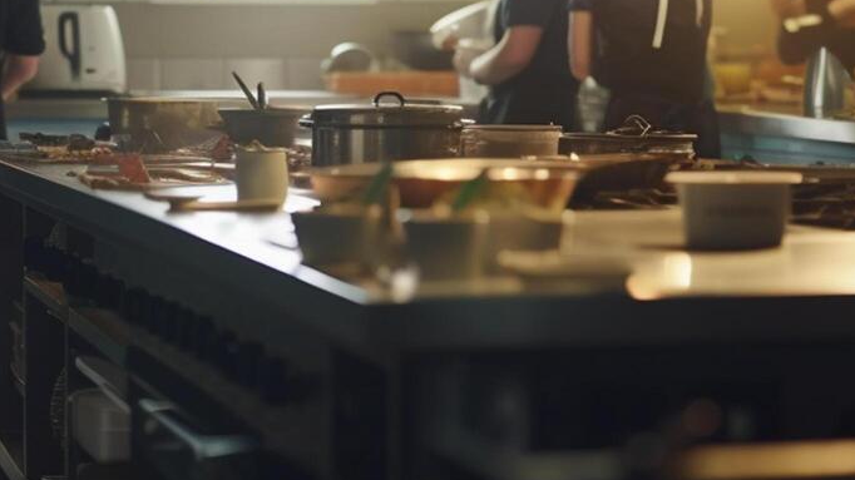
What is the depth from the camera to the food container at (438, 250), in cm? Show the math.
Opposite edges: (401, 246), (485, 246)
Real size parallel to the image plane: about 8.4 cm
Size in the image = 485 - 401 = 84 px
Focal length: about 2030 px
Distance = focal length * real size / size in the image = 2030 * 8.4 / 84 = 203.0 cm
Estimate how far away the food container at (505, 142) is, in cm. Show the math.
Opposite edges: (460, 141), (560, 142)
Real size parallel to the image plane: about 16.4 cm
Size in the image = sqrt((560 - 460)^2 + (142 - 141)^2) = 100 px
Distance = focal length * real size / size in the image = 2030 * 16.4 / 100 = 332.9 cm
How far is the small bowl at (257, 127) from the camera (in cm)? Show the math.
Opposite edges: (220, 124), (299, 128)
Real size parallel to the image plane: about 15.5 cm
Size in the image = sqrt((299 - 220)^2 + (128 - 124)^2) = 79 px
Distance = focal length * real size / size in the image = 2030 * 15.5 / 79 = 398.3 cm
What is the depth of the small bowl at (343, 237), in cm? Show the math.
Opposite edges: (293, 231), (383, 231)
Real size parallel to the image plane: about 9.6 cm
Size in the image = 383 - 293 = 90 px
Distance = focal length * real size / size in the image = 2030 * 9.6 / 90 = 216.5 cm
